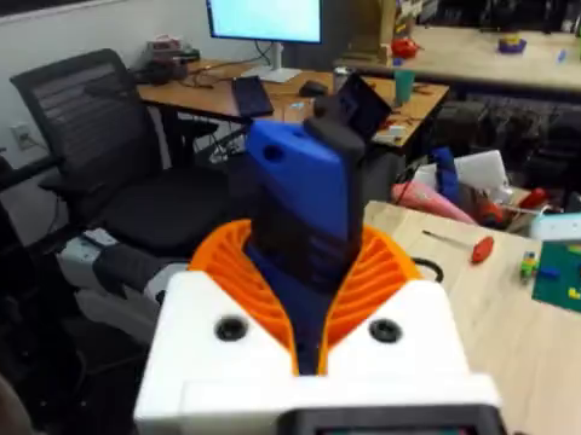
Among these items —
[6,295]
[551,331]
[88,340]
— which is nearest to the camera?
[551,331]

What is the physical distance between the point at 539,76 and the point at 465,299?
1.621m

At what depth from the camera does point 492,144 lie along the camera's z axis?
2.655m

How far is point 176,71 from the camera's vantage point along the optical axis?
84.51 inches

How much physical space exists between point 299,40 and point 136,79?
32.23 inches

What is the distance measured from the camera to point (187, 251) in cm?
166.3

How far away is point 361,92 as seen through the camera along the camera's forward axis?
40.40 inches

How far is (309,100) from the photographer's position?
1.755m

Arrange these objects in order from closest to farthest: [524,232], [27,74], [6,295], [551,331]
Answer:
[551,331], [524,232], [6,295], [27,74]

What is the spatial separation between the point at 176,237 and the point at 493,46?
1.906 metres

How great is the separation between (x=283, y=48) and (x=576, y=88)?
1.310m

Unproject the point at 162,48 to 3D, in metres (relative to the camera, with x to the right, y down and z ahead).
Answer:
(-0.685, -0.907, 2.366)

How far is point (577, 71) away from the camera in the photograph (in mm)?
1908

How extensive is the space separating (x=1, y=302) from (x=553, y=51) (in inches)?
101.72

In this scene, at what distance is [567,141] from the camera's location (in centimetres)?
239.3

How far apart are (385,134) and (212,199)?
762 mm

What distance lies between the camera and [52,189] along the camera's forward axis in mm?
1511

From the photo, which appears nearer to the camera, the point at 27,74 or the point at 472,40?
the point at 27,74

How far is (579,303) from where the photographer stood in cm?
66.4

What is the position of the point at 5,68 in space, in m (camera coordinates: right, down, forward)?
(-1.252, -0.658, 1.942)

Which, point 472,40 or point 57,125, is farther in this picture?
point 472,40

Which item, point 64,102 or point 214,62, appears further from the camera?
point 214,62

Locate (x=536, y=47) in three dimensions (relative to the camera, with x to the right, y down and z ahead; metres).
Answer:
(1.273, -0.881, 2.261)
